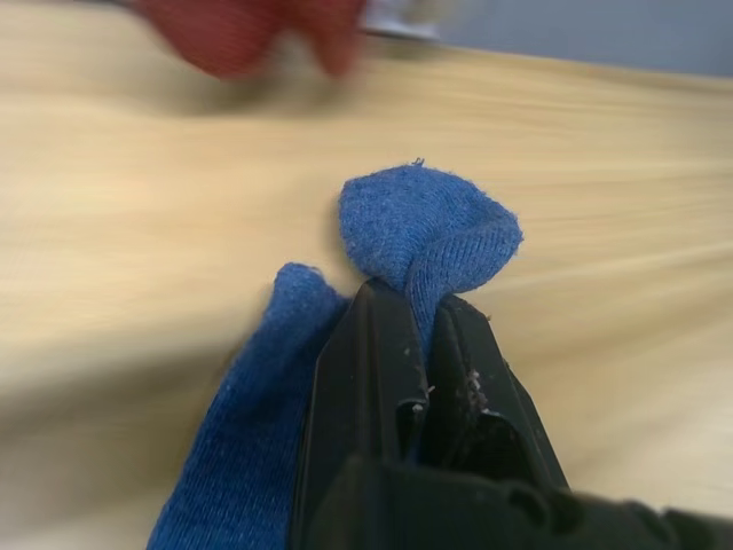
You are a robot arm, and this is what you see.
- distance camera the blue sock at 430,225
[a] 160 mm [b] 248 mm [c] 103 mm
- c
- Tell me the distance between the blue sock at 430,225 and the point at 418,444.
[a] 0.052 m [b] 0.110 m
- a
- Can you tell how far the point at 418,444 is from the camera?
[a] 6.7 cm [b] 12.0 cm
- a
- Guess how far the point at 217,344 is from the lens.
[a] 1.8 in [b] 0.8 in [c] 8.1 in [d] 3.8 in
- d
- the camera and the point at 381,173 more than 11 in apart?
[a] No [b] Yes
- a
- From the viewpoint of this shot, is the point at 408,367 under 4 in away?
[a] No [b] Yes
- b
